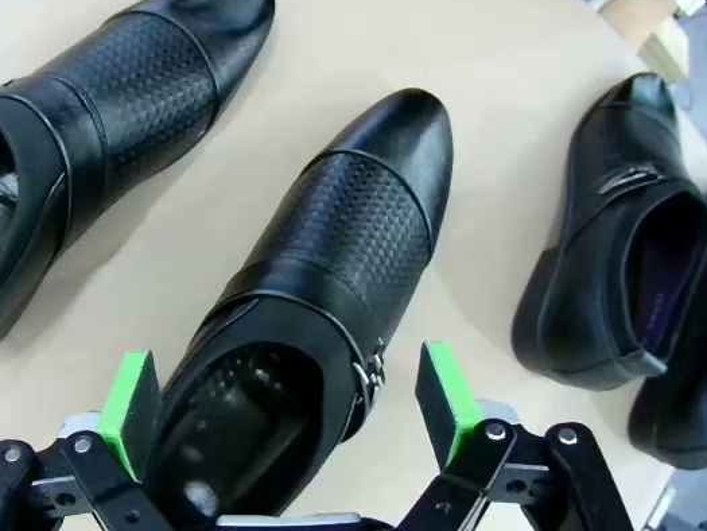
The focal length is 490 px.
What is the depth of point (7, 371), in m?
0.232
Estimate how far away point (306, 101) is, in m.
0.281
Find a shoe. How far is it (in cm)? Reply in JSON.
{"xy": [86, 103], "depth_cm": 18.8}
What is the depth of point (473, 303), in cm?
27.8
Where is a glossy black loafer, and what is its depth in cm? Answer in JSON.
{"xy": [278, 376], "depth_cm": 17.6}
